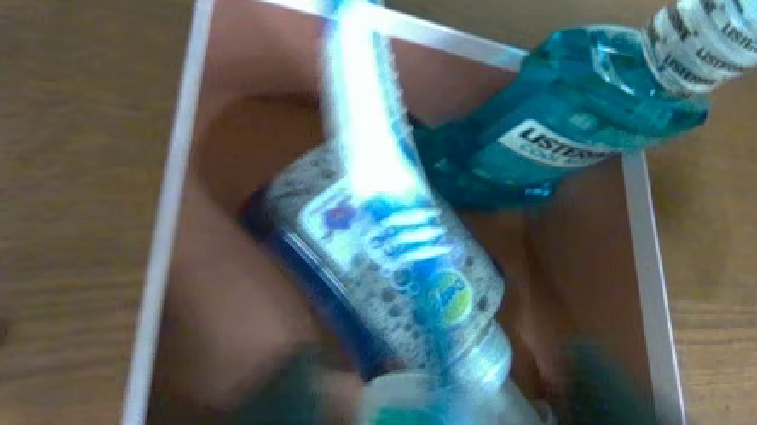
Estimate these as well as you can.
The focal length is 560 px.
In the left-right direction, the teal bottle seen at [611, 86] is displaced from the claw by 6 cm right.
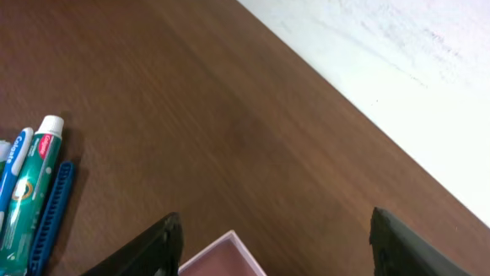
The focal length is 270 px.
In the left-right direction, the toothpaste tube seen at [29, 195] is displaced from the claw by 20 cm left.
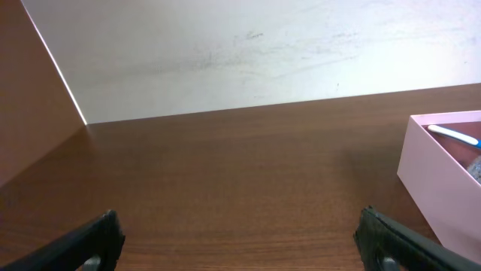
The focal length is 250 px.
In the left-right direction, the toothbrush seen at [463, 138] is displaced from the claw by 26 cm right.
